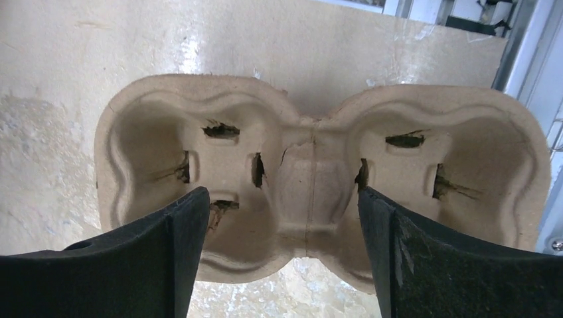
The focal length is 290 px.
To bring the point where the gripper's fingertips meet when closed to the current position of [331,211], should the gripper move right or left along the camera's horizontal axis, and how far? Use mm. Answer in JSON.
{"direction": "right", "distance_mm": 23}

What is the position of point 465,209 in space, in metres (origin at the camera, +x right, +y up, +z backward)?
(0.098, -0.025, -0.156)

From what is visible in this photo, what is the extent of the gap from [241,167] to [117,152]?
6.7 centimetres

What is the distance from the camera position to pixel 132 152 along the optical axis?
0.144 metres

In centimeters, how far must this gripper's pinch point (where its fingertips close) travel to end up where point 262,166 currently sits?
3.3

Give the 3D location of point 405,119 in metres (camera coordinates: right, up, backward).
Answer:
(0.056, 0.021, -0.136)

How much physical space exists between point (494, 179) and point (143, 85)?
0.174 meters

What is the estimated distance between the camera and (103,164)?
13.9 centimetres

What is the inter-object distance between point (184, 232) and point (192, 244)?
0.011 meters

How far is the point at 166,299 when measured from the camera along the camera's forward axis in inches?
3.78

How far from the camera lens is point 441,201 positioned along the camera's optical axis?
173 mm

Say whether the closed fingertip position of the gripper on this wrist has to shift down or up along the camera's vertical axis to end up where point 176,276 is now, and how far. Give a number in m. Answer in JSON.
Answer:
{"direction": "down", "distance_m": 0.026}

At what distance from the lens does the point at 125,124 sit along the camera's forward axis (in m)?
0.138

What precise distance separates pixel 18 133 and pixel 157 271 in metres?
0.230

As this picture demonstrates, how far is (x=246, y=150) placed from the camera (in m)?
0.176

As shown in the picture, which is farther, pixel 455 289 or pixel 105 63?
pixel 105 63

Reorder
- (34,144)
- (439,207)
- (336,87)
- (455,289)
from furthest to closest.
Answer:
(34,144) > (336,87) > (439,207) > (455,289)

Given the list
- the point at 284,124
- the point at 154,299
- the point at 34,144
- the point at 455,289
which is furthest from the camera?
the point at 34,144

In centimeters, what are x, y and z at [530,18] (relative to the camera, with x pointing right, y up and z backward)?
(16.1, 9.6, -18.9)

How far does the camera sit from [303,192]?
0.453 feet

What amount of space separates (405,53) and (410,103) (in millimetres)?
94

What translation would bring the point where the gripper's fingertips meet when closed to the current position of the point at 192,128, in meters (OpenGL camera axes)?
(-0.055, 0.036, -0.021)

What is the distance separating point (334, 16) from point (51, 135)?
23.7cm

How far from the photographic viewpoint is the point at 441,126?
0.445ft

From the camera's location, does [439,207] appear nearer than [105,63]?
Yes

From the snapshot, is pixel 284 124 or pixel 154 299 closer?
pixel 154 299

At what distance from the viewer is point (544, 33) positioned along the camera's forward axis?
0.623ft
